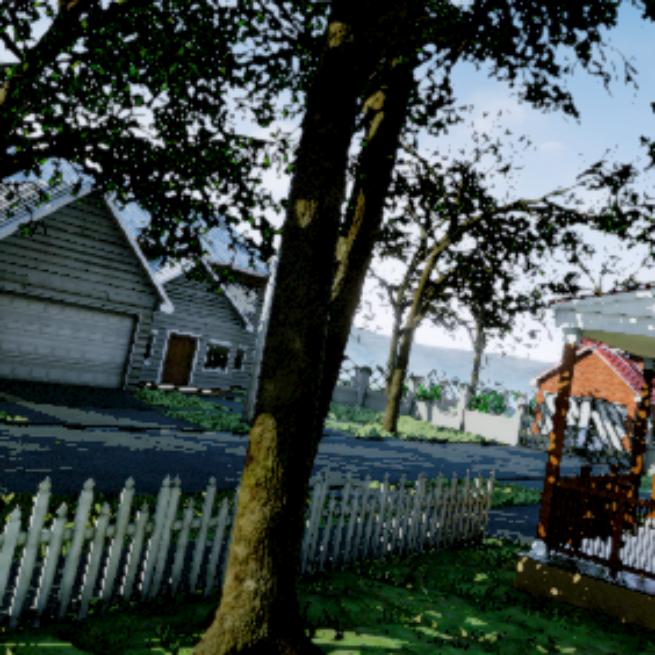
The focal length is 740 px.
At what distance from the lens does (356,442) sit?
2548cm

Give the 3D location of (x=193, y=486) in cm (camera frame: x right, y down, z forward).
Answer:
(-219, 273, 1376)

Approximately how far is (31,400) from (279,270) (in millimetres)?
17996

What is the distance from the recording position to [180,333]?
32.9m

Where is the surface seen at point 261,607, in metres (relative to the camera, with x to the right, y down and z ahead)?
(-0.41, 1.96, 5.52)

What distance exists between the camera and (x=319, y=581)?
837cm

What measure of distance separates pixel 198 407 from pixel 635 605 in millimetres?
21276

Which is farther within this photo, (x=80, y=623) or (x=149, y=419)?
(x=149, y=419)

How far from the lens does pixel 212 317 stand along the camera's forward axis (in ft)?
112

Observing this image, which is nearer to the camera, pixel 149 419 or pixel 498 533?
pixel 498 533

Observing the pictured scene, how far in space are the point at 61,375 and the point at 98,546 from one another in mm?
18397

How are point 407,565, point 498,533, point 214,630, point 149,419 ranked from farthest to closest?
point 149,419 → point 498,533 → point 407,565 → point 214,630

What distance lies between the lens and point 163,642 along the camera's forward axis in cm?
608

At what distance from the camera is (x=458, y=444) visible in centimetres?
3092

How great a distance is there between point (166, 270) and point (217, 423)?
1106 cm

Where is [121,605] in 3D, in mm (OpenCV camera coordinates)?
(-1663, 2330, 6854)

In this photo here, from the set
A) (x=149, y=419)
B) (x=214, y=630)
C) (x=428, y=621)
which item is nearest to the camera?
(x=214, y=630)

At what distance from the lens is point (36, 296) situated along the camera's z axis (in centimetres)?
2319

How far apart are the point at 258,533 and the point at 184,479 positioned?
8.99 metres

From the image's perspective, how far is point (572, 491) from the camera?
8.67 meters

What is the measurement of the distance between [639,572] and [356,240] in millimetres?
6875

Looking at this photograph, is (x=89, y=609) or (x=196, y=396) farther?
(x=196, y=396)

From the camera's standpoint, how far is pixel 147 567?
23.0ft
